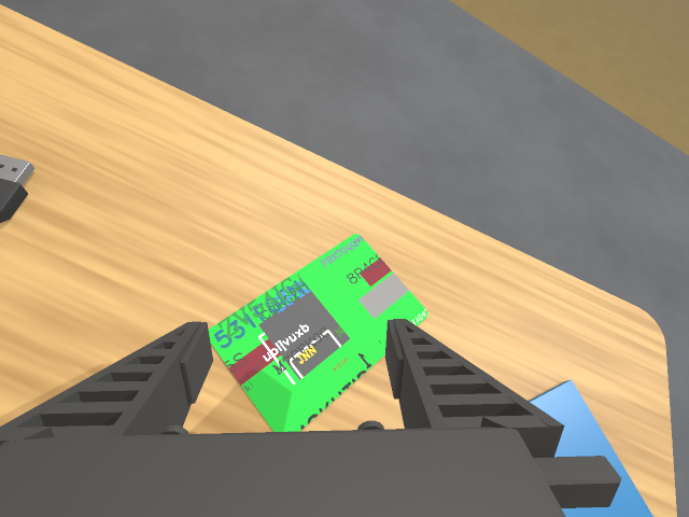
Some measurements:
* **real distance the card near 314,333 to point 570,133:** 24.0 cm
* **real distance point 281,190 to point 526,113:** 19.3 cm
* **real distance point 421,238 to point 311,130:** 8.8 cm
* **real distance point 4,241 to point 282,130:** 13.5 cm
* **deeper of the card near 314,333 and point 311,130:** point 311,130
